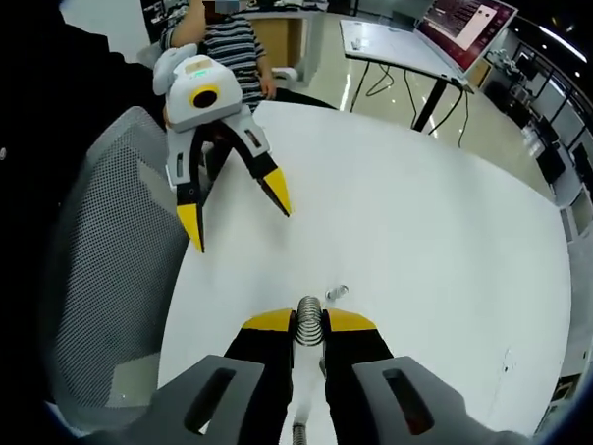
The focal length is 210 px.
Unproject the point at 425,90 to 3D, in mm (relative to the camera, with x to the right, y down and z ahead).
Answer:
(1518, -1554, 1744)

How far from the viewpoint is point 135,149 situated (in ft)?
0.601

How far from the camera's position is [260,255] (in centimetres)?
25.7

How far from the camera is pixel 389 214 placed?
0.925 ft

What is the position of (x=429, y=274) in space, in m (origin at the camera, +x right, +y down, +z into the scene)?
(0.186, 0.074, 0.244)

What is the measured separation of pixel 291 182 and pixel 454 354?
0.362 m

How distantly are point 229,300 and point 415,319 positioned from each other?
240 millimetres

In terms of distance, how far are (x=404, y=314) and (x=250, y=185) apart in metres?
0.279

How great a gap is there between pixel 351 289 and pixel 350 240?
0.211ft

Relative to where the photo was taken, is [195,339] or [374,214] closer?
[195,339]

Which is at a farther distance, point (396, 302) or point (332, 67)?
point (332, 67)

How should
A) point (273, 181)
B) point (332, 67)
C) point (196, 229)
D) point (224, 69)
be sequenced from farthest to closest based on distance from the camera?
1. point (332, 67)
2. point (273, 181)
3. point (196, 229)
4. point (224, 69)

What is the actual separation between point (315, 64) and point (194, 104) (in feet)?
8.023

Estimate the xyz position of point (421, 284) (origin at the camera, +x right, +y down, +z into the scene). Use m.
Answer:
(0.170, 0.085, 0.238)

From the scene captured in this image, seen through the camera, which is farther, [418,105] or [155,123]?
[418,105]

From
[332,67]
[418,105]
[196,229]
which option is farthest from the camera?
[332,67]

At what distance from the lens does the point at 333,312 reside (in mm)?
105

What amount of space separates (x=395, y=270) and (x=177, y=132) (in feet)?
1.002

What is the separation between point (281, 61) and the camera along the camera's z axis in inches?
58.87

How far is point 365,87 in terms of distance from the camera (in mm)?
1683

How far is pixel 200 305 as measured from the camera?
0.746ft

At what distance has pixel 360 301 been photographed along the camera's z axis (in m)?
0.233

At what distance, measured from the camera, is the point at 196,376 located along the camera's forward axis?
4.7 cm
